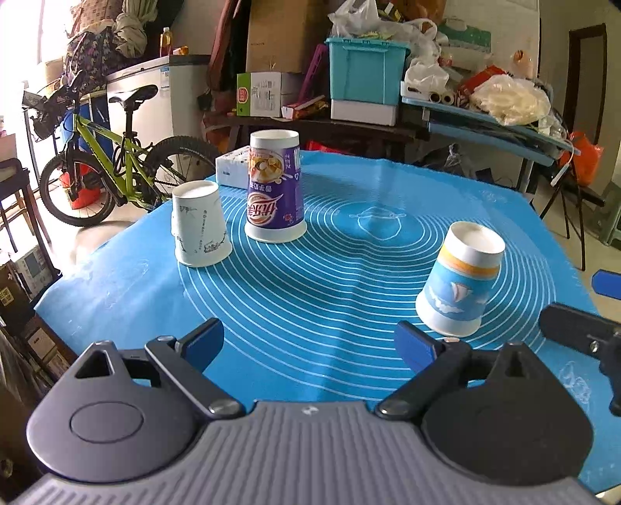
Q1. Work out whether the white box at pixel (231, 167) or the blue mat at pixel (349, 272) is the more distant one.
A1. My answer is the white box.

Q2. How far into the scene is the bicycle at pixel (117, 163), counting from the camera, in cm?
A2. The bicycle at pixel (117, 163) sits about 85.1 centimeters away.

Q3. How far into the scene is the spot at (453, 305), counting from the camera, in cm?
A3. Looks like 21.6 centimeters.

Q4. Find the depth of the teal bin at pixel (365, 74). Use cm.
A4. 96.0 centimeters or so.

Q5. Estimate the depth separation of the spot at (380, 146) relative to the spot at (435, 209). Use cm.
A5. About 67.1 centimeters further away.

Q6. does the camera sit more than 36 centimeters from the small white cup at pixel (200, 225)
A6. no

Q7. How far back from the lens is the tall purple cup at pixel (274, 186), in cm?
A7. Looks like 31.4 centimeters.

